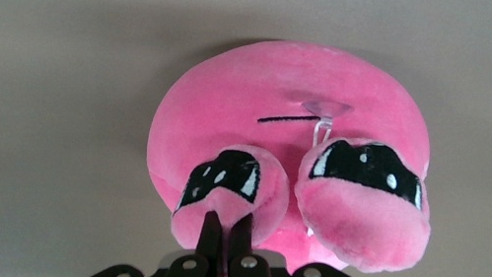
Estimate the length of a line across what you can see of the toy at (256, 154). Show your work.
True size: about 17.2 cm
Endpoints: (147, 153), (428, 157)
Apparent size = sqrt((428 - 147)^2 + (157 - 153)^2) = 281 px
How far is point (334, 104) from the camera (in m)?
0.210
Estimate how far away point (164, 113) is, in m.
0.227
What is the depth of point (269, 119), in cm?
20.5
